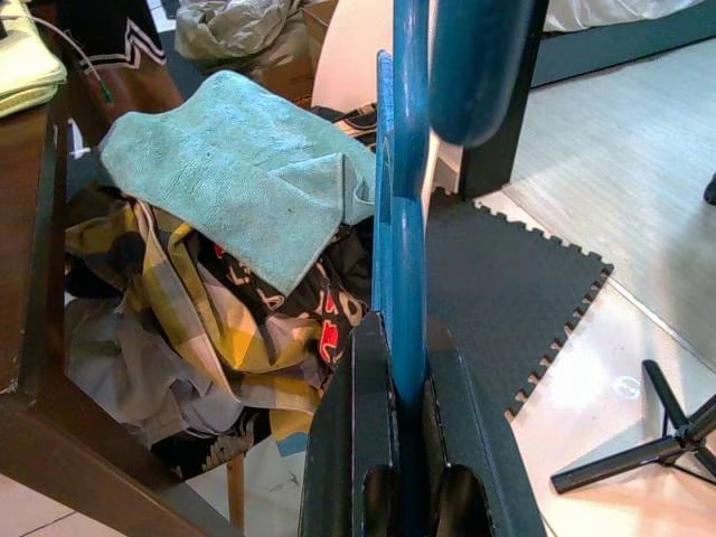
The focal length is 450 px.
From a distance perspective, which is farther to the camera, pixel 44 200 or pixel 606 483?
pixel 606 483

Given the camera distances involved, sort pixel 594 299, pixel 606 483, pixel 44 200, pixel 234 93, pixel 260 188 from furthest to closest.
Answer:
1. pixel 594 299
2. pixel 606 483
3. pixel 234 93
4. pixel 260 188
5. pixel 44 200

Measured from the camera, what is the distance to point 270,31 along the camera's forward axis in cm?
149.7

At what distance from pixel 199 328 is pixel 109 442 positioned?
0.359ft

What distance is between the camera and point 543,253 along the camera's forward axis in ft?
3.768

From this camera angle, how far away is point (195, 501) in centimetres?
45.4

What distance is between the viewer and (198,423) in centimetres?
46.8

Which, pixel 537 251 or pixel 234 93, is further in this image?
pixel 537 251

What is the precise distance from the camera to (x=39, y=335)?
241mm

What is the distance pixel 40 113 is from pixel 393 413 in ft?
1.555

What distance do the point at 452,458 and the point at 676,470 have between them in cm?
99.9

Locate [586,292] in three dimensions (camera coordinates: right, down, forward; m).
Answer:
(0.539, 0.063, 1.057)

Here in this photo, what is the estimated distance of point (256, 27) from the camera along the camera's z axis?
147.3cm

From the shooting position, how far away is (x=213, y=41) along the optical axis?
1482 mm

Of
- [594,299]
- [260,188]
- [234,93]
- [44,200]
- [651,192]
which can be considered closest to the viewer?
[44,200]

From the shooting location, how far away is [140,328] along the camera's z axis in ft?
1.430

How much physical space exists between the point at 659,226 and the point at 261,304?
1190 mm

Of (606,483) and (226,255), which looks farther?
(606,483)

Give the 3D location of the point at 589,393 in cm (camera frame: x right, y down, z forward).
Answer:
(46.6, 25.5, 90.4)

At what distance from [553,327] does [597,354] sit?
102 millimetres

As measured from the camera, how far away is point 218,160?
0.409 meters

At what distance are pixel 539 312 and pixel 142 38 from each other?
965 mm

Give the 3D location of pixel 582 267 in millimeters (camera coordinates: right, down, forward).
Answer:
(554, 6, 1108)
